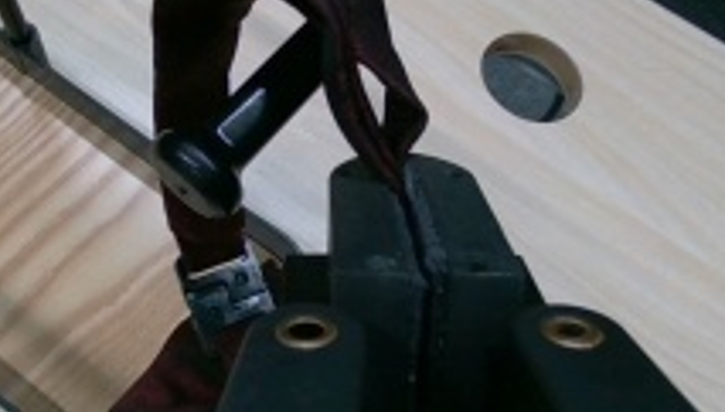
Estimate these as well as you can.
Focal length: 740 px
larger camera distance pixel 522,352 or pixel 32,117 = pixel 32,117
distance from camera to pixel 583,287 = 31 cm
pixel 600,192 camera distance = 33 cm
